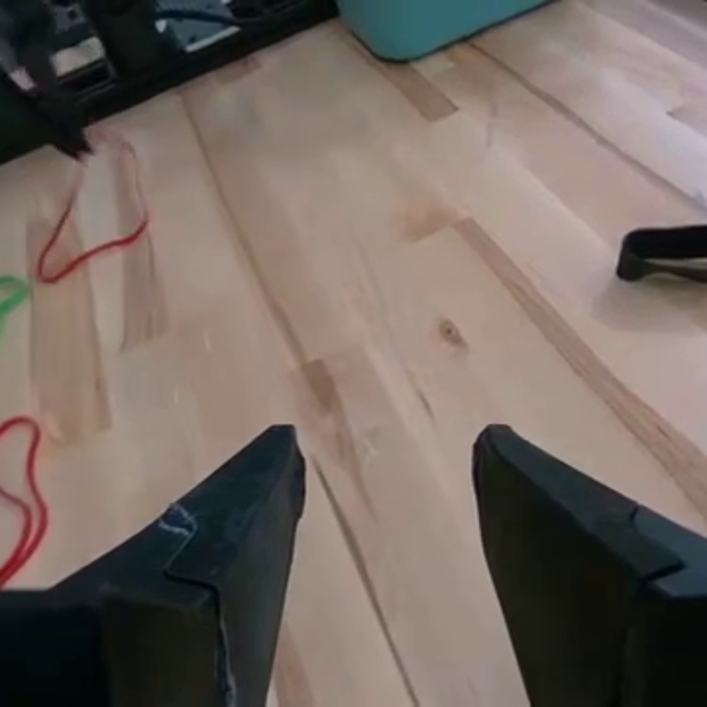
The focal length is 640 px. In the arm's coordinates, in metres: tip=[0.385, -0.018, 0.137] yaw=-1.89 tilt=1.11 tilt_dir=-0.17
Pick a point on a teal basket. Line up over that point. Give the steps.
Teal basket: pixel (403, 28)
Going straight down, the gripper lands at: (484, 680)
Error right in the picture ≈ 0.007 m, after correcting for the viewing angle (in raw pixels, the point is left of the landing spot)
Error up in the picture ≈ 0.408 m
Picture right, in the arm's axes = (cos(yaw), sin(yaw)) = (cos(-1.89), sin(-1.89)) = (-0.314, -0.949)
Picture up, in the arm's axes = (-sin(yaw), cos(yaw)) = (0.949, -0.314)
Move = error right × picture right + error up × picture up = 0.007 × (-0.314, -0.949) + 0.408 × (0.949, -0.314) = (0.385, -0.135) m
Target = tip + move = (0.385, -0.018) + (0.385, -0.135) = (0.770, -0.153) m
Distance to move = √(0.385² + (-0.135)²) = 0.408 m
Lined up before the move (within 0.02 m)? 0.408 ≥ 0.02, so no
